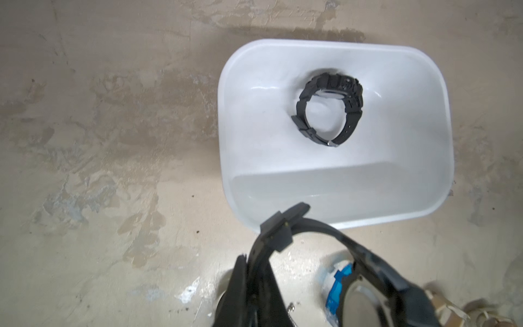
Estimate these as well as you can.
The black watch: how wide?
0.077 m
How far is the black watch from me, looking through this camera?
0.196 m
